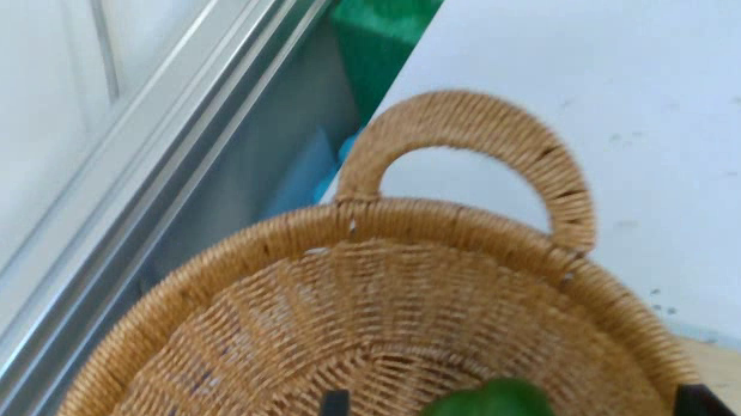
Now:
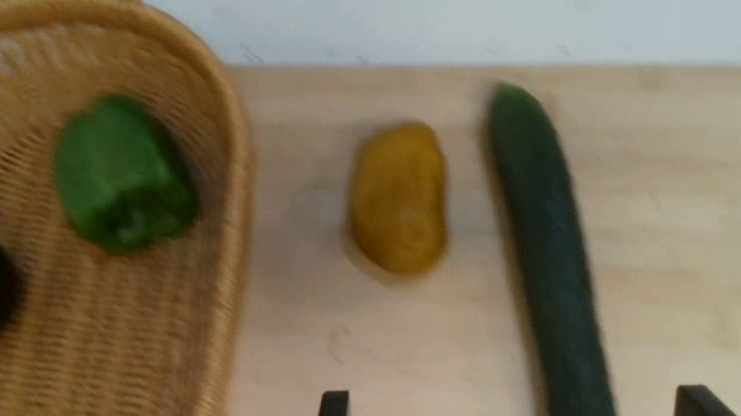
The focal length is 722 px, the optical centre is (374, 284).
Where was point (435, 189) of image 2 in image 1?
out of view
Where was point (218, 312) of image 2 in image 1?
out of view
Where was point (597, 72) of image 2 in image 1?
out of view
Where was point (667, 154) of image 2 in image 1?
out of view
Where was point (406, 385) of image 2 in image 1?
out of view
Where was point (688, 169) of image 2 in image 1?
out of view
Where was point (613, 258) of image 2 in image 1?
out of view
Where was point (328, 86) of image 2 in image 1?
out of view
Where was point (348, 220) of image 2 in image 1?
out of view
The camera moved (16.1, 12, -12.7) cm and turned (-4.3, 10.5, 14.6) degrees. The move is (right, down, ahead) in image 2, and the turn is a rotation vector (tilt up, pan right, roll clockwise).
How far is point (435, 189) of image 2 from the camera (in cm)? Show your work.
Same point in image 1: out of view, so can't triangulate
Depth by eye: about 40.9 cm
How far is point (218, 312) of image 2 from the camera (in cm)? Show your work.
Same point in image 1: out of view, so can't triangulate
Depth by eye: about 34.7 cm
